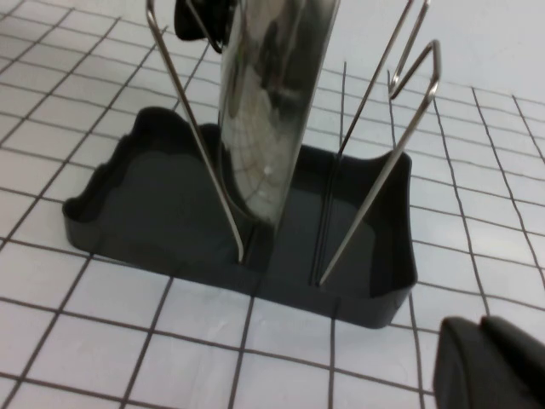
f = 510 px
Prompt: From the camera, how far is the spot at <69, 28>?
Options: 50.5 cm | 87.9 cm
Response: 50.5 cm

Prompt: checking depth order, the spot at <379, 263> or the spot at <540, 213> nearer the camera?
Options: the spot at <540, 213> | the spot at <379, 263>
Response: the spot at <379, 263>

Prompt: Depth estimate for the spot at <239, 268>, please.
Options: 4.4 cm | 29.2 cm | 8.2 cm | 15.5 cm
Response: 29.2 cm

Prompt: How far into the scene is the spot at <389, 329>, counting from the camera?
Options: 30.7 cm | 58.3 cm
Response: 30.7 cm

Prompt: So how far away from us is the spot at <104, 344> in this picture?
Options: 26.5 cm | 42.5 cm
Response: 26.5 cm

